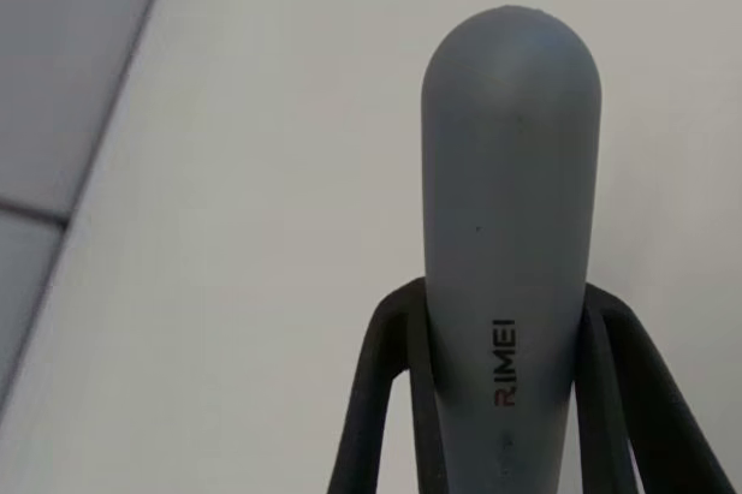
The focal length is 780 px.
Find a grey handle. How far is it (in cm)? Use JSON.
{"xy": [510, 85], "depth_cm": 9.0}
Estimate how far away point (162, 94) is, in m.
0.27
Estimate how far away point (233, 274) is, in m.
0.26
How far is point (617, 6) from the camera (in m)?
0.23
